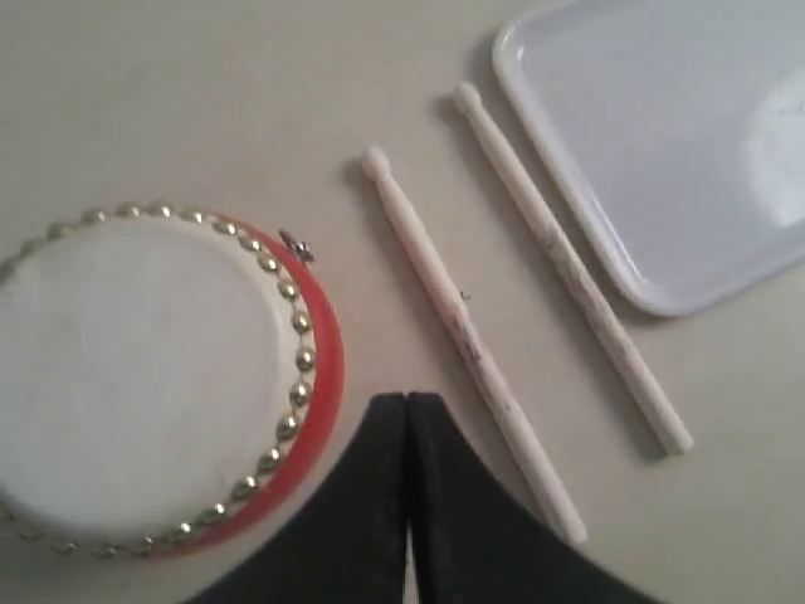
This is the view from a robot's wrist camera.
**Is the drum less than 6 centimeters from the gripper's fingertips?
[A] No [B] Yes**
A

